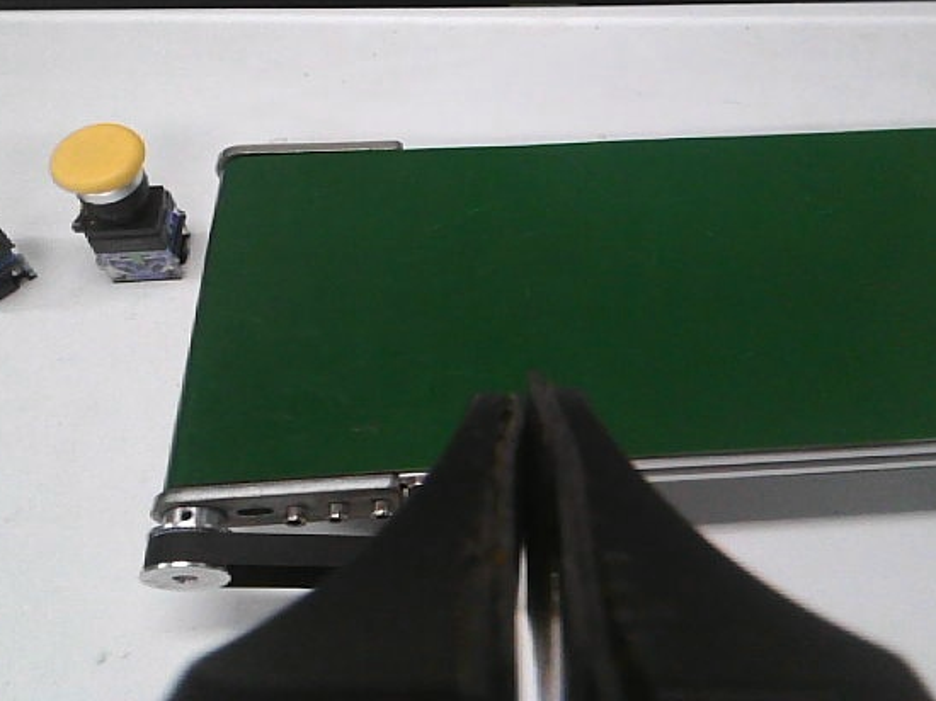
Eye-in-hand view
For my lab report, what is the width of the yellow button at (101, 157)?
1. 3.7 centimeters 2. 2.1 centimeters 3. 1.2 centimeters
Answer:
1.
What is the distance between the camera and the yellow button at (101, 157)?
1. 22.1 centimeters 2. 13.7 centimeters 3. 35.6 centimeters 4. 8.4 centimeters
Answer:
3.
